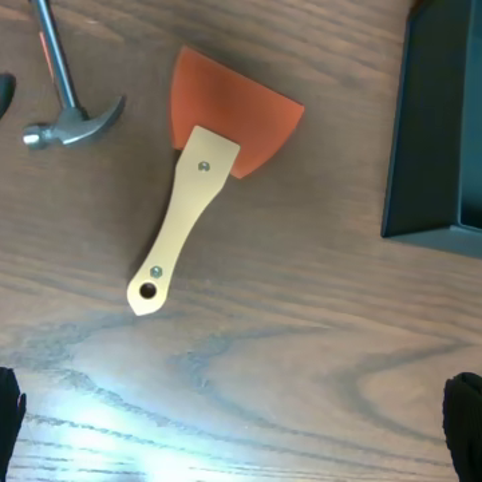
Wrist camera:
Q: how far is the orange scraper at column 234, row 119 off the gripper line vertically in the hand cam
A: up: 1.5 centimeters
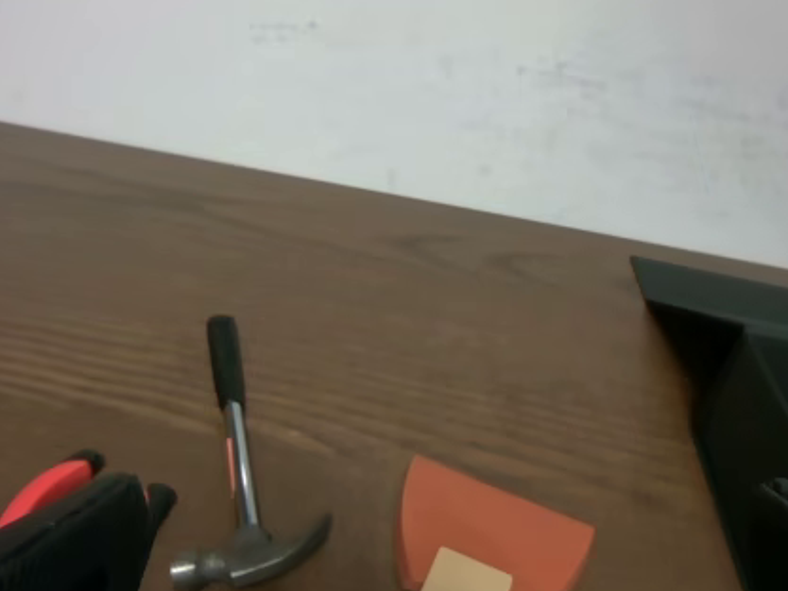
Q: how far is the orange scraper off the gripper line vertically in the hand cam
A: down: 15.3 centimeters
